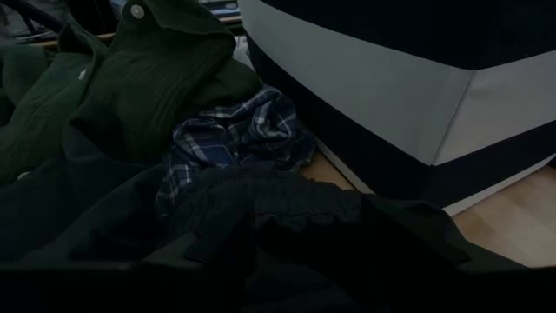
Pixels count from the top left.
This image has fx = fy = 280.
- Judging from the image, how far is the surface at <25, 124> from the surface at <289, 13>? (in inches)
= 8.8
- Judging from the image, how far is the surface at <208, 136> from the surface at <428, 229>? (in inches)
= 8.3
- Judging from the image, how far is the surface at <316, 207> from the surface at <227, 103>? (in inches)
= 6.5
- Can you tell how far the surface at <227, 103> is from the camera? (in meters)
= 0.279
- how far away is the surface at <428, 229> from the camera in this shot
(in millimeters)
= 74
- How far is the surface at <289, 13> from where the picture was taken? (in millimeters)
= 222
